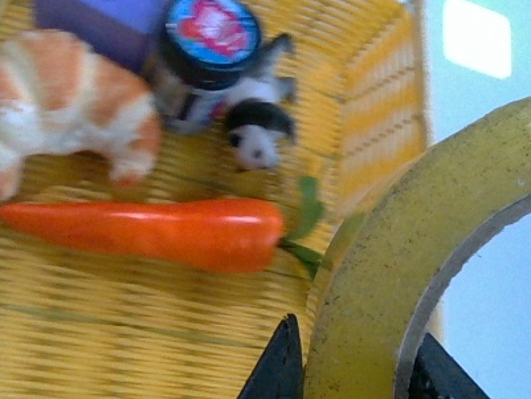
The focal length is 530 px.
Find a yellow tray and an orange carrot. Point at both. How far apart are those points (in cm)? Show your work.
Yellow tray: at (47, 390), depth ~ 25.0 cm
Orange carrot: at (146, 229), depth ~ 26.6 cm
Gap across the image ~ 8.8 cm
Depth gap = 26.6 - 25.0 = 1.6 cm
Total distance = sqrt(gap across the image**2 + depth gap**2) = sqrt(8.8**2 + 1.6**2) = 8.9 cm
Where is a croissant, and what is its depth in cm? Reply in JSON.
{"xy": [54, 106], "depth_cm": 25.1}
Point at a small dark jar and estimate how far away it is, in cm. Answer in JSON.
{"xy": [199, 53], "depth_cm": 24.5}
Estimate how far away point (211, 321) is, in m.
0.289
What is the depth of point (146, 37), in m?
0.263
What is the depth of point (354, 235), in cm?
8.8
